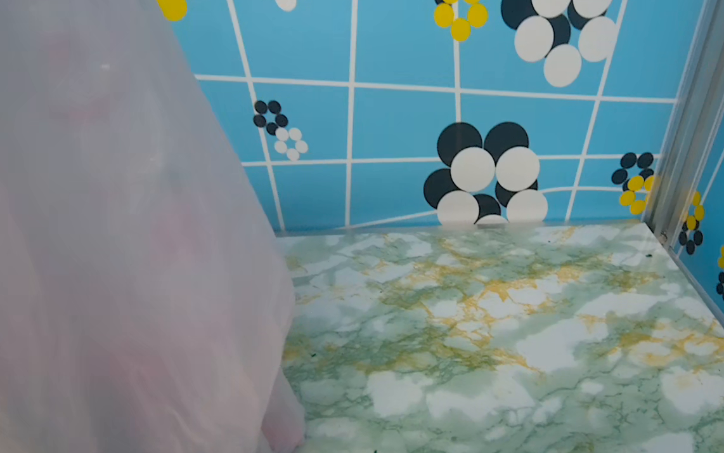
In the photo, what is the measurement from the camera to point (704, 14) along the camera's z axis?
1.287 ft

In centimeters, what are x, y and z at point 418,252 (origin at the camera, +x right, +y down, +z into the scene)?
(6.8, 2.8, 47.9)

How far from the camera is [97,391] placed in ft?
0.639

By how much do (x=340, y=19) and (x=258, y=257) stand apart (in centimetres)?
31.5

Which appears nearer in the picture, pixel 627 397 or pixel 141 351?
pixel 141 351

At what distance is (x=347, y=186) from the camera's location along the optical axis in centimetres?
54.7

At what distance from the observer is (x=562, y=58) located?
1.441 feet

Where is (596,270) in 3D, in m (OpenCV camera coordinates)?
(0.253, 0.044, 0.414)

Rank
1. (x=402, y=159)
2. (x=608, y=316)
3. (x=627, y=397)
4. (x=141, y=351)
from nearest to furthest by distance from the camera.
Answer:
(x=141, y=351) → (x=627, y=397) → (x=608, y=316) → (x=402, y=159)

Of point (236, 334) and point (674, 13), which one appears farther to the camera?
point (674, 13)

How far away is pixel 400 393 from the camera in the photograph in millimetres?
334

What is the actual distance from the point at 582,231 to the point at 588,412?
0.788 feet

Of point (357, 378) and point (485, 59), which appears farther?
point (485, 59)

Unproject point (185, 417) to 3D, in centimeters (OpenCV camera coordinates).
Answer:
(-8.0, 8.5, 21.5)

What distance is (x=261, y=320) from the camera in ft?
0.735

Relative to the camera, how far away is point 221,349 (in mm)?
209

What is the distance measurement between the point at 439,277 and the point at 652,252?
0.243m

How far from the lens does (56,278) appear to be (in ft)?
0.569

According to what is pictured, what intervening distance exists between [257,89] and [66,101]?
0.357 meters

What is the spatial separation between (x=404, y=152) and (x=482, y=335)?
0.237 meters

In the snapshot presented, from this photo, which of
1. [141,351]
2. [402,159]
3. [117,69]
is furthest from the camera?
[402,159]

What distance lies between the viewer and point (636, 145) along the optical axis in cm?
46.7

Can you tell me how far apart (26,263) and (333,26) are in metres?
0.370
